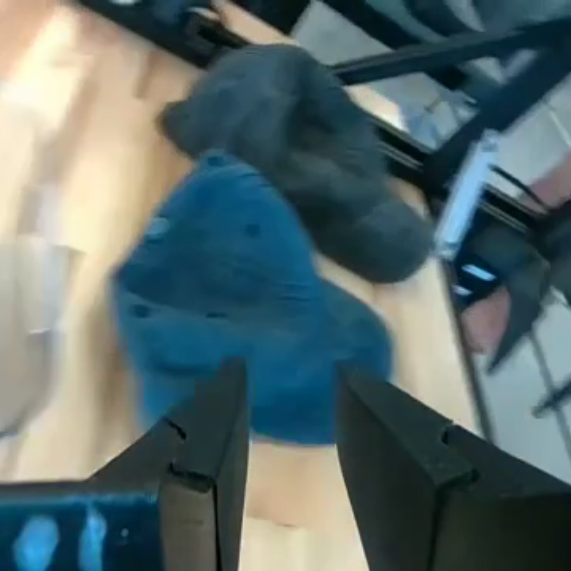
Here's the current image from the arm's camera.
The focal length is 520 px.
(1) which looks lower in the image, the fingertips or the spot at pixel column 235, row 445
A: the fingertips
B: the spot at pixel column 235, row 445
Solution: B
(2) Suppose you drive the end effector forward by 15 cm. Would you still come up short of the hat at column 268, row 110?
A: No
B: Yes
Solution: B
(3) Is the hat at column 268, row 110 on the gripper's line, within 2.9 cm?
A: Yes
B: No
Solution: B
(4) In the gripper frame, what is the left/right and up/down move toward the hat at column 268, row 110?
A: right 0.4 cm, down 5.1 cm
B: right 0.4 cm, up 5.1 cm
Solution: B
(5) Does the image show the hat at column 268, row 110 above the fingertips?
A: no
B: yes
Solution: B
